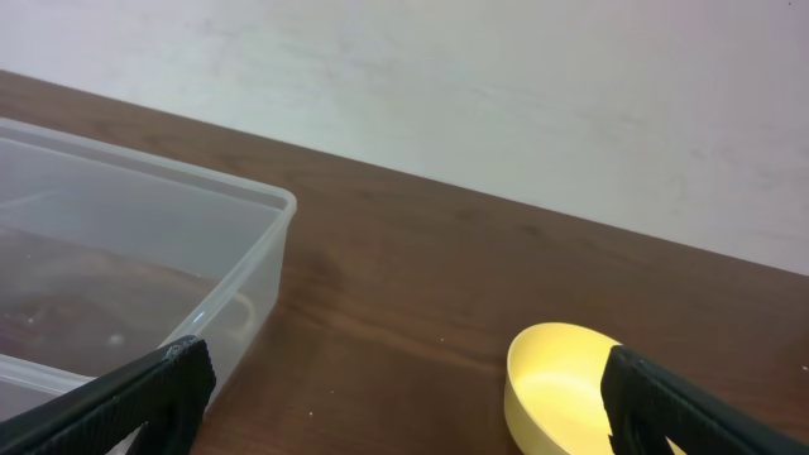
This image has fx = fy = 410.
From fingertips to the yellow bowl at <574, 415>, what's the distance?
roughly 26.6 cm
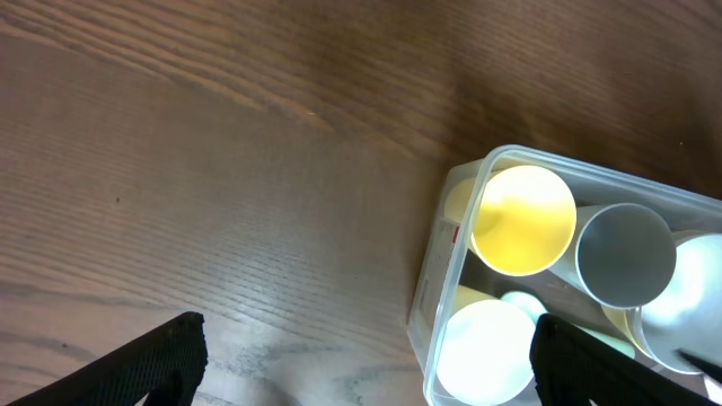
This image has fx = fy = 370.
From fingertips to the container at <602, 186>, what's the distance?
roughly 23.8 cm
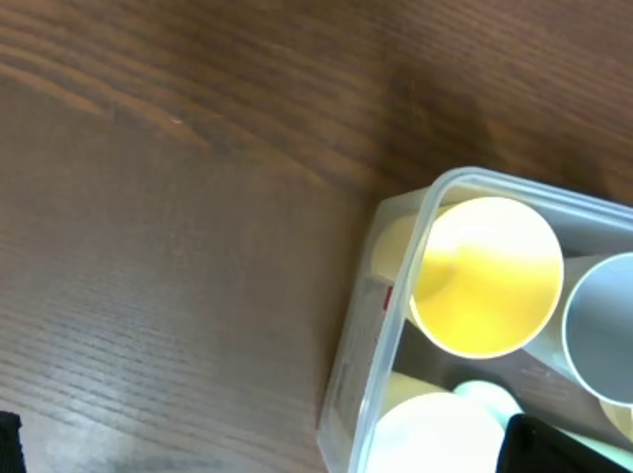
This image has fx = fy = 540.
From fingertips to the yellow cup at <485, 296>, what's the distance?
roughly 23.0 cm
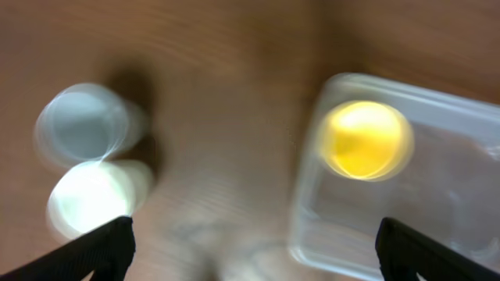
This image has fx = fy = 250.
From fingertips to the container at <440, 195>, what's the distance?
roughly 34.5 cm
